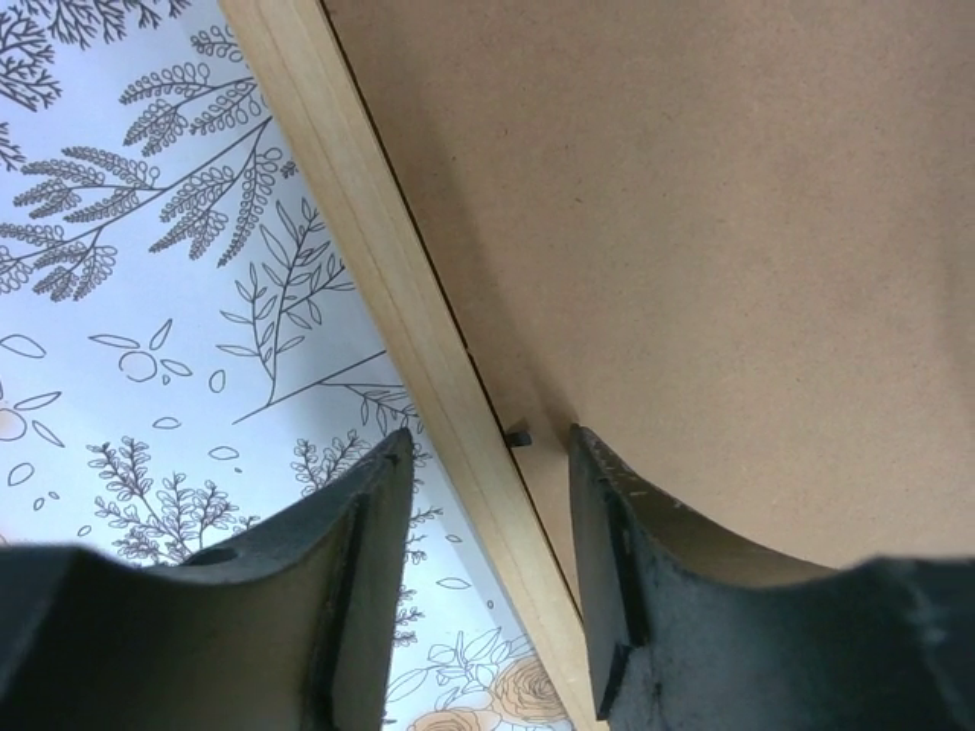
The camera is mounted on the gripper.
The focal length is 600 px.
Operator: Which way is the brown backing board at (692, 212) from the gripper, left or right? Reply in plain English.
Robot: Right for the brown backing board at (692, 212).
Operator: How far forward, along the gripper's axis, is the brown backing board at (692, 212) from the tips of the jaws? Reply in plain English.
Robot: Approx. 2.8 centimeters.
